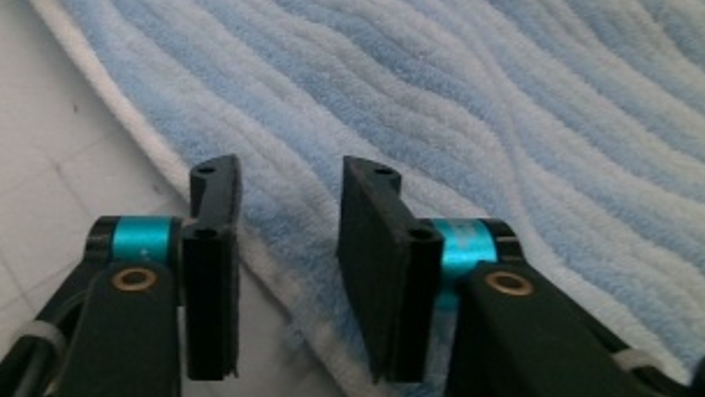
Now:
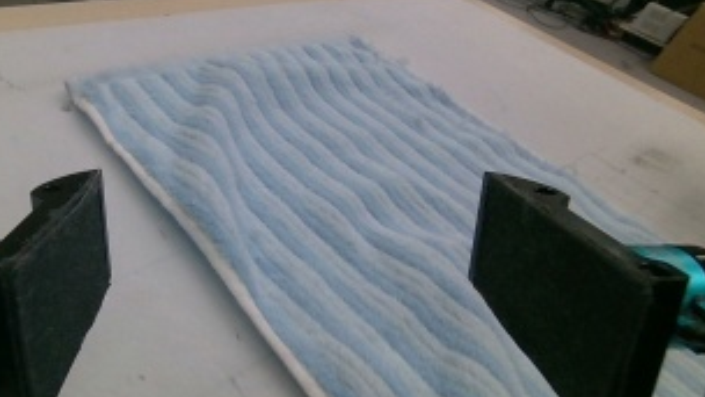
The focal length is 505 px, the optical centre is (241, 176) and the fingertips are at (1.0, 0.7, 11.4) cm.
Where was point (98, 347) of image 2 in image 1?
out of view
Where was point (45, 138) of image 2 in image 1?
out of view
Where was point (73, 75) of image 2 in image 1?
out of view
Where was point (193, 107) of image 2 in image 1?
out of view
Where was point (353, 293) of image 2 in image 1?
[263, 33]
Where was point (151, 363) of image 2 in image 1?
out of view
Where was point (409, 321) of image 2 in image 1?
[344, 53]
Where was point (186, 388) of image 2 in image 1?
out of view
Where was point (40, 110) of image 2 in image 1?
out of view
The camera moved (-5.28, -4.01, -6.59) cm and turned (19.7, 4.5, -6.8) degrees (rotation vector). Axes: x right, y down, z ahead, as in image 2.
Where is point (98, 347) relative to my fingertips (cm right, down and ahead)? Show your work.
Same point in image 1: out of view, so can't triangulate
Depth ≈ 17.6 cm
Right of the camera = (x − centre x) × depth / focal length = (98 − 241) × 17.6 / 505 = -5.0 cm
Down from the camera = (y − centre y) × depth / focal length = (347 − 176) × 17.6 / 505 = 6.0 cm
From the fingertips = (right, down, depth) − fingertips = (-5.0, 6.0, 17.6) − (1.0, 0.7, 11.4) = (-6.0, 5.3, 6.2) cm
Would the fingertips close on that exact spot? no
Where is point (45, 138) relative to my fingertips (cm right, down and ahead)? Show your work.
Same point in image 1: out of view, so can't triangulate
Depth ≈ 25.3 cm
Right of the camera = (x − centre x) × depth / focal length = (45 − 241) × 25.3 / 505 = -9.8 cm
Down from the camera = (y − centre y) × depth / focal length = (138 − 176) × 25.3 / 505 = -1.9 cm
From the fingertips = (right, down, depth) − fingertips = (-9.8, -1.9, 25.3) − (1.0, 0.7, 11.4) = (-10.8, -2.6, 13.9) cm
Would the fingertips close on that exact spot? no
